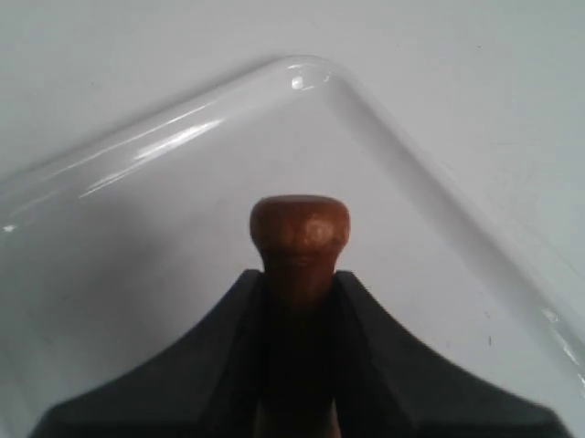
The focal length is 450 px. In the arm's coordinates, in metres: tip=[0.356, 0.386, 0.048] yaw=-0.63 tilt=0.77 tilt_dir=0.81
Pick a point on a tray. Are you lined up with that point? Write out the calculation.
Tray: pixel (124, 241)
Spot straight below the gripper: (297, 326)
Offset right in the picture ≈ -0.062 m
Offset up in the picture ≈ 0.040 m
Picture right, in the arm's axes = (cos(yaw), sin(yaw)) = (cos(-0.63), sin(-0.63)) = (0.808, -0.589)
Picture up, in the arm's axes = (-sin(yaw), cos(yaw)) = (0.589, 0.808)
Move = offset right · picture right + offset up · picture up = -0.062 · (0.808, -0.589) + 0.040 · (0.589, 0.808) = (-0.027, 0.069) m
Target = tip + move = (0.356, 0.386) + (-0.027, 0.069) = (0.329, 0.455) m
Length of the move = √((-0.027)² + 0.069²) = 0.074 m
Lined up (within 0.02 m)? 0.074 ≥ 0.02, so no
